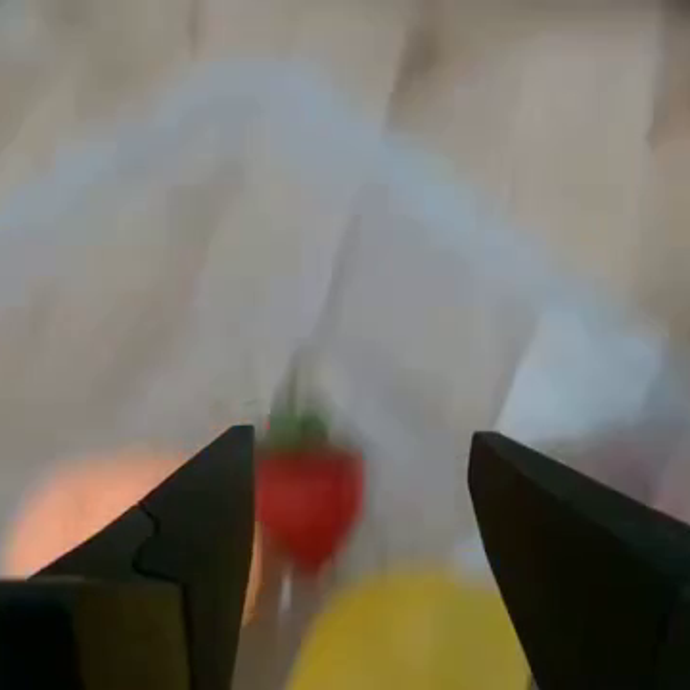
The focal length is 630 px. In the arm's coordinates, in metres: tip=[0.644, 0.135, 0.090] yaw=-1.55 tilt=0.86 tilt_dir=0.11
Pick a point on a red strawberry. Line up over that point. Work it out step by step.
Red strawberry: at (305, 497)
Going straight down, the gripper lands at: (360, 530)
Gap right in the picture ≈ -0.013 m
Gap up in the picture ≈ 0.005 m
Picture right, in the arm's axes = (cos(yaw), sin(yaw)) = (cos(-1.55), sin(-1.55)) = (0.021, -1.000)
Picture up, in the arm's axes = (-sin(yaw), cos(yaw)) = (1.000, 0.021)
Move = gap right × picture right + gap up × picture up = -0.013 × (0.021, -1.000) + 0.005 × (1.000, 0.021) = (0.005, 0.013) m
Target = tip + move = (0.644, 0.135) + (0.005, 0.013) = (0.649, 0.148) m
Length of the move = √(0.005² + 0.013²) = 0.014 m
Already lined up (within 0.02 m)? 0.014 < 0.02, so yes
